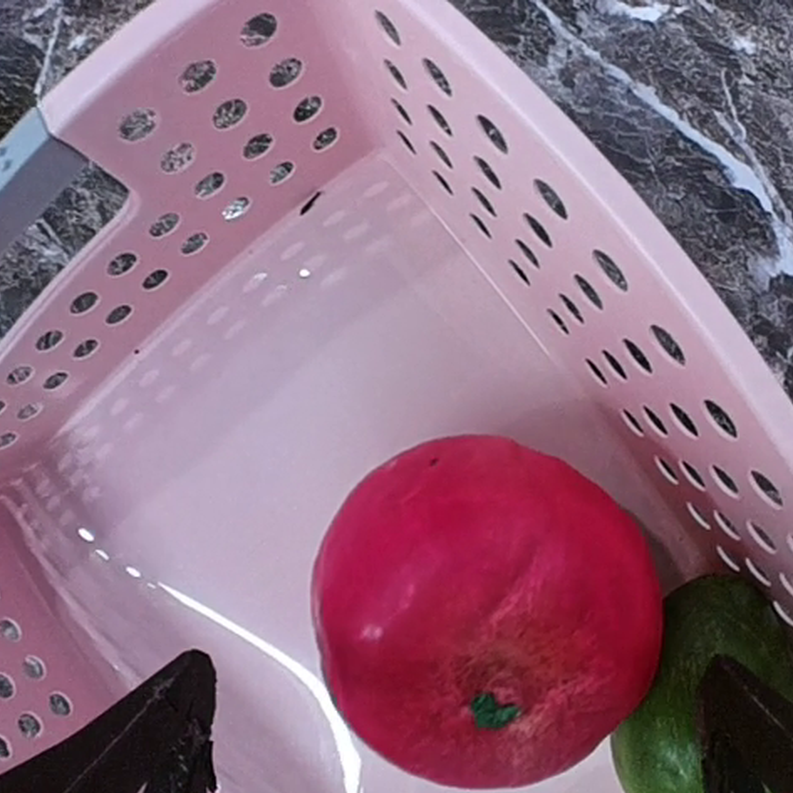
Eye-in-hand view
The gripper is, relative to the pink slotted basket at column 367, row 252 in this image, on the right.
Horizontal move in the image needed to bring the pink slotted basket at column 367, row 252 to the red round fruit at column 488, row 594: right.
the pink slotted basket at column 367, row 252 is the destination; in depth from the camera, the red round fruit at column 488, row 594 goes farther
